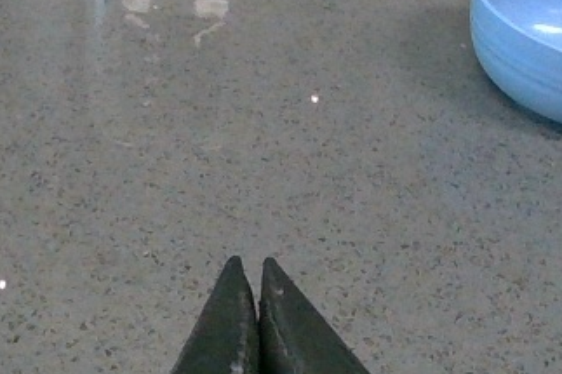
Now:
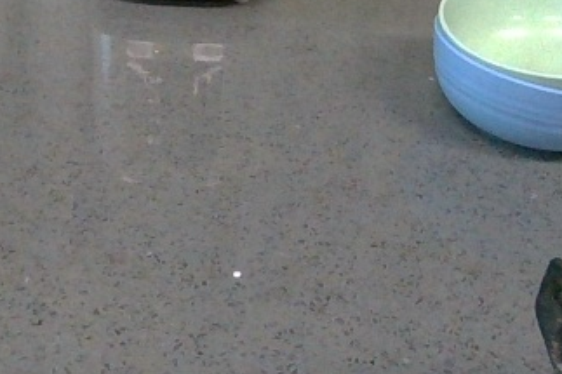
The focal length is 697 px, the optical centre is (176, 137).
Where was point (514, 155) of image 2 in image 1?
[558, 138]
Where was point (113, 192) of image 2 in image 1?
[105, 175]
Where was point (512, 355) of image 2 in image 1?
out of view
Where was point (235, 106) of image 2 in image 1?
[244, 74]
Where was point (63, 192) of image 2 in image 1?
[47, 174]
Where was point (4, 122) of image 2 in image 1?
out of view
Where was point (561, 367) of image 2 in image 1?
on the gripper
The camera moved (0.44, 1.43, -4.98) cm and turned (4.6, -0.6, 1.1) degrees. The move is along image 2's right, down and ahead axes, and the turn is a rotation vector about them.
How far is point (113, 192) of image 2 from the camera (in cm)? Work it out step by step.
In image 1: (105, 175)
Lens distortion: small
Corrected for the turn = (105, 175) rotated by (-4.6, 0.6, -1.1) degrees = (113, 233)
Disparity in y = 233 - 192 = 41 px
Pixels from centre = 233 - 137 = 96 px
Depth = (focal length * move down - pixels from centre * move ahead) / disparity = (697 * 1.43 - 96 * (-4.98)) / 41 = (996.71 - (-478.08)) / 41 = 1474.79 / 41 = 36.0 cm
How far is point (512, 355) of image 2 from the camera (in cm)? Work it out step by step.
In image 1: out of view, so can't triangulate
Estimated depth: about 28.1 cm
